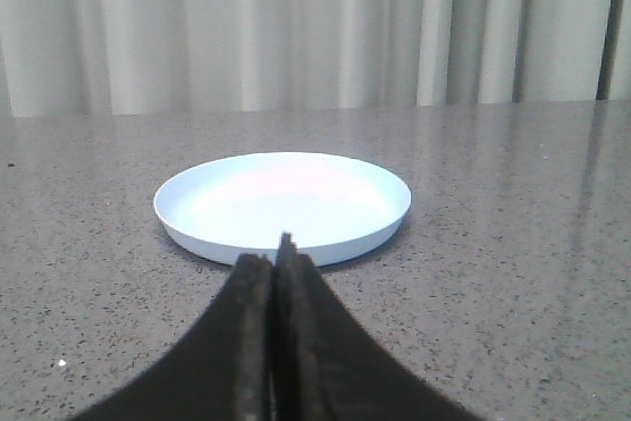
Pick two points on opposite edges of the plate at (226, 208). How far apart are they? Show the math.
Real span ≈ 17.4 cm
Edges: (154, 206), (406, 209)
Span in pixels = √((406 − 154)² + (209 − 206)²) = 252 px
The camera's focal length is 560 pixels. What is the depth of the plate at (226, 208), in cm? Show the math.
Depth = focal length × real span ÷ span in pixels = 560 × 17.4 ÷ 252 = 38.7 cm
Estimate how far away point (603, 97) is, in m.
0.77
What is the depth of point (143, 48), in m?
0.72
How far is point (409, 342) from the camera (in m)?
0.27
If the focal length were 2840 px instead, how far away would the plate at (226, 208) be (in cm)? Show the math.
Depth = focal length × real span ÷ span in pixels = 2840 × 17.4 ÷ 252 = 196.1 cm
